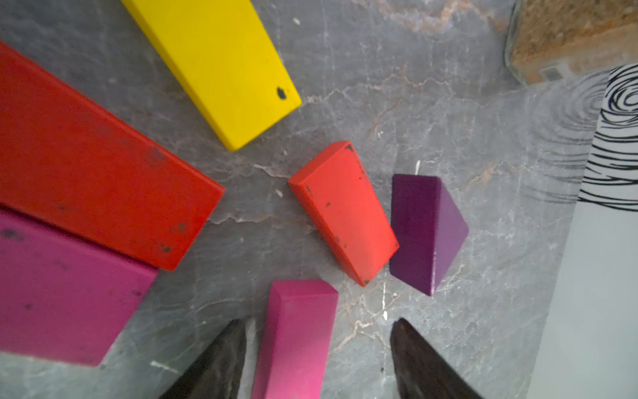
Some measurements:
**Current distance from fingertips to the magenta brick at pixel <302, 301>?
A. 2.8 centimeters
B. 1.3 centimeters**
B

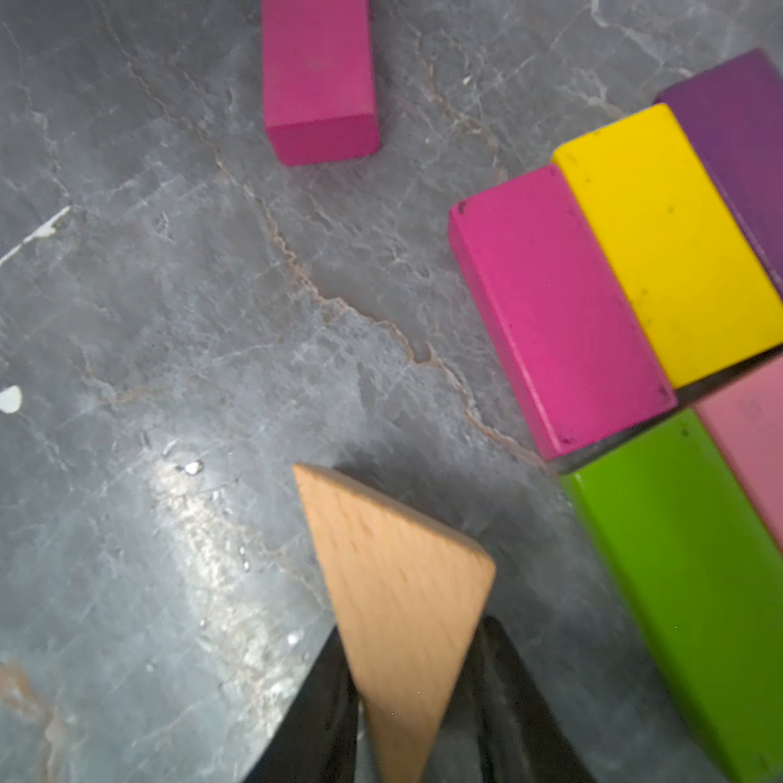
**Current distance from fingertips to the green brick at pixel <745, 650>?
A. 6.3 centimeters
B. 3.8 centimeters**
A

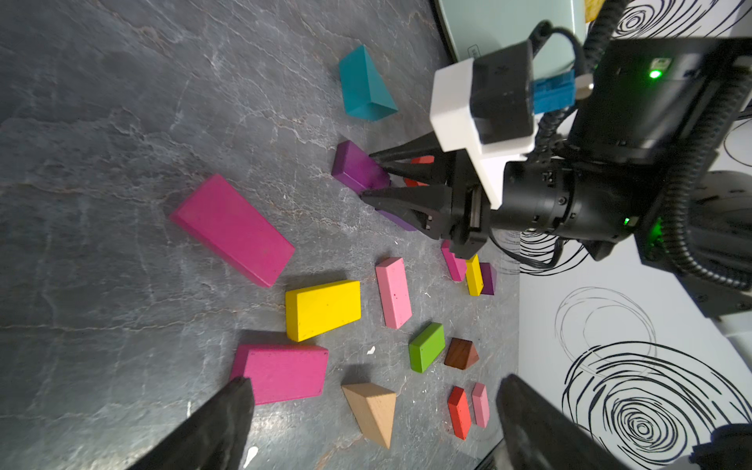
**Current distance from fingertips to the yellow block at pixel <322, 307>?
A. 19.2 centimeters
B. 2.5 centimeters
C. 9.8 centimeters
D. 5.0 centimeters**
C

